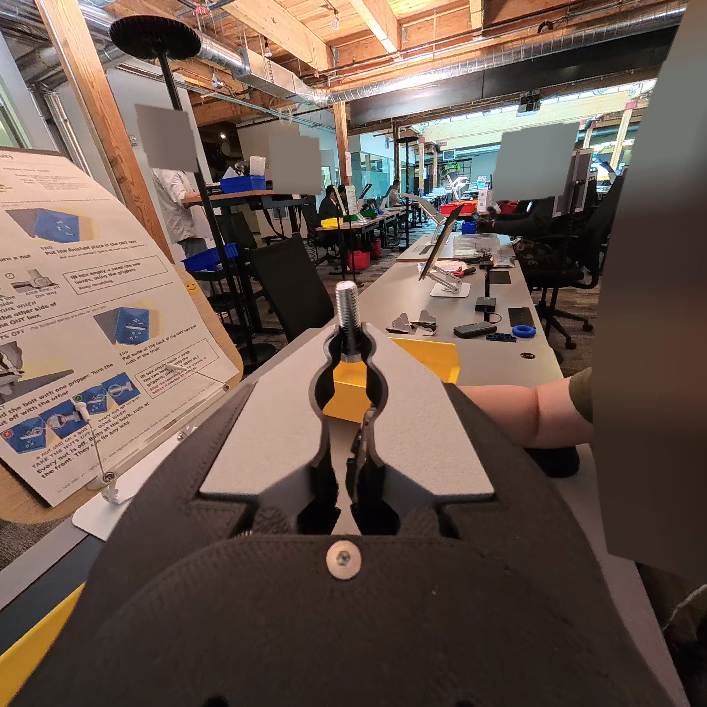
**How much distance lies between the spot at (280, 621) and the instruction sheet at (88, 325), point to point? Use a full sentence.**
The estimated distance from the instruction sheet at (88, 325) to the spot at (280, 621) is 467mm.

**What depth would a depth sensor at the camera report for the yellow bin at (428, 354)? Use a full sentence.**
Along the camera's viewing axis, the yellow bin at (428, 354) is 676mm out.

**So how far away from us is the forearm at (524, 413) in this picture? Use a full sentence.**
Measured from the camera, the forearm at (524, 413) is 456mm away.

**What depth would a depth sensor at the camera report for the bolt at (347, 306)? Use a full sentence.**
The bolt at (347, 306) is at a depth of 128mm.

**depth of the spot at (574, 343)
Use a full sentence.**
Looking through the camera, the spot at (574, 343) is about 2191mm away.

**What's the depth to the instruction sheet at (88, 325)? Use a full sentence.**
Seen from the camera, the instruction sheet at (88, 325) lies at a depth of 373mm.

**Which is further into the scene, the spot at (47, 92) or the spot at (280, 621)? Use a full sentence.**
Of the spot at (47, 92) and the spot at (280, 621), the one with the larger depth is the spot at (47, 92).

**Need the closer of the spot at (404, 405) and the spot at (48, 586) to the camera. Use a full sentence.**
The nearer to the camera, of the spot at (404, 405) and the spot at (48, 586), is the spot at (404, 405).

